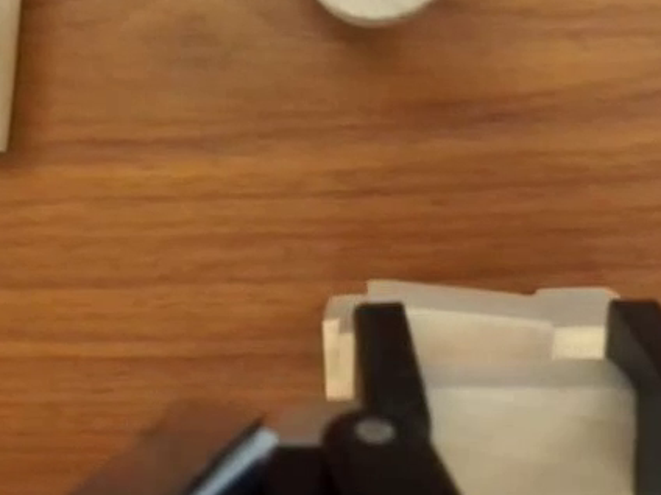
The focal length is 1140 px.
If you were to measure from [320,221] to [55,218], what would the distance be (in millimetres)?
61

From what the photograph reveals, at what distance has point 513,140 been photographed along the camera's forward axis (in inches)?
9.94

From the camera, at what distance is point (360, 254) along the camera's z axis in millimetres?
259

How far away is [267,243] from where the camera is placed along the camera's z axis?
26.0 centimetres

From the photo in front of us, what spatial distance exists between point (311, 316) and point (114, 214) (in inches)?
2.00

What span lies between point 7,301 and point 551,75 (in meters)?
0.134

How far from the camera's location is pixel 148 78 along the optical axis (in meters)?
0.257

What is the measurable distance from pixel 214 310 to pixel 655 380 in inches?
5.26

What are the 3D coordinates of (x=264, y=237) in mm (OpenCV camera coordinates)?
(-15, -2, 260)

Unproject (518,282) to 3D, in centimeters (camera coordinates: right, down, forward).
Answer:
(4.2, 0.8, 25.7)

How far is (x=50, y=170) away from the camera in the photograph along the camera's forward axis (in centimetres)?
26.1

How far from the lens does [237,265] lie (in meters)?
0.261

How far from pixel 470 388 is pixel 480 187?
4.01 inches

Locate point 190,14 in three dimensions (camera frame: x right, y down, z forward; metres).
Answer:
(-0.031, -0.052, 0.254)

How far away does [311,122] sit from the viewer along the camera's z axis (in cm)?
25.5

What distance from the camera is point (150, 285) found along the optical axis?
0.864 ft

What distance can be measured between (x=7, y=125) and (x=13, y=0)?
0.091 ft

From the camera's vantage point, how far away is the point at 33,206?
26.3 cm
